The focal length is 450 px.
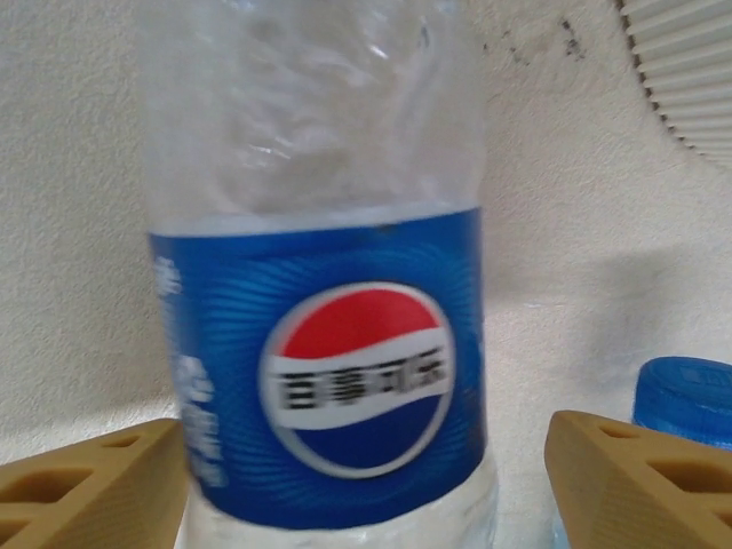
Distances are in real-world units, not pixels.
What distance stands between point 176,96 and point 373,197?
5.1 centimetres

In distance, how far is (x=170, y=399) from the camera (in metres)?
0.108

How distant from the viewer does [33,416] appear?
101mm

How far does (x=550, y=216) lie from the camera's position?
0.124 metres

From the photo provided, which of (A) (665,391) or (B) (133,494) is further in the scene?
(A) (665,391)

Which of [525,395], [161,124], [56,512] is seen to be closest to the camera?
[56,512]

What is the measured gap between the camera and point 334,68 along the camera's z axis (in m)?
0.103

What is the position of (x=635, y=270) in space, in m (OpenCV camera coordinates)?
(0.084, 0.000, 0.135)

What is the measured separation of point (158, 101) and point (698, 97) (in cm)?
13.4

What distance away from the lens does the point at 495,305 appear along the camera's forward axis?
0.411ft

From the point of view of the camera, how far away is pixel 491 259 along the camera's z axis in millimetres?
122

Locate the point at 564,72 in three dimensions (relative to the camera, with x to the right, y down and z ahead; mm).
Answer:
(54, -52, 117)

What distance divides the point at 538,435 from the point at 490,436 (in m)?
0.017

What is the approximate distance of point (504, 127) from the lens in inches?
4.55

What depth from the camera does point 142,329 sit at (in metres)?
0.103

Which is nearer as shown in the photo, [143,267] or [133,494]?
[133,494]

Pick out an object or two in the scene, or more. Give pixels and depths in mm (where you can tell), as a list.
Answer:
- bin (684, 69): 113 mm
- blue cap (686, 400): 108 mm
- clear Pepsi bottle (326, 355)
- table (69, 172): 94 mm
